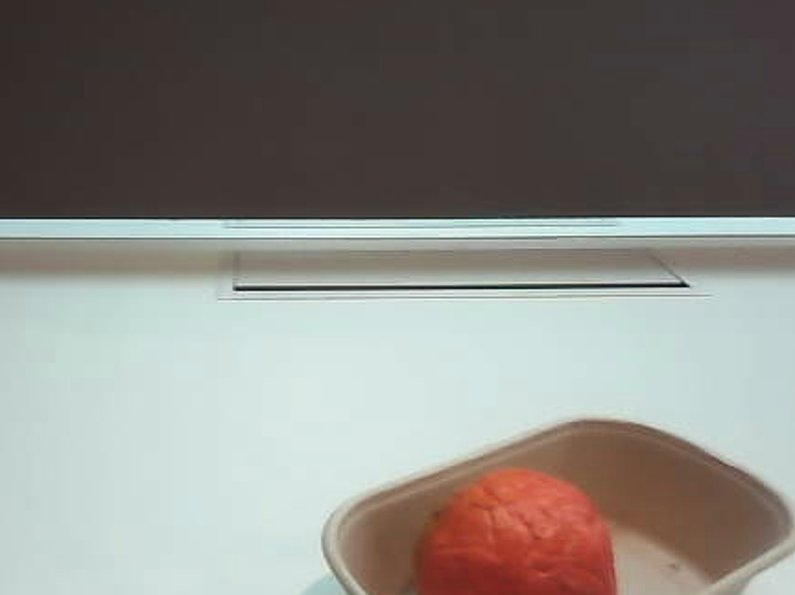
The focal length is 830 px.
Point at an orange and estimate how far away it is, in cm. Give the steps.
Position in the image: (515, 560)
Edges: (415, 570), (613, 570)
Apparent size = 613 - 415 = 198 px
Physical size: about 6.7 cm
Distance = focal length * physical size / apparent size = 830 * 6.7 / 198 = 28.1 cm
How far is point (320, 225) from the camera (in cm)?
80.4
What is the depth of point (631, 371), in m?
0.551
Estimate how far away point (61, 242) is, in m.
0.782
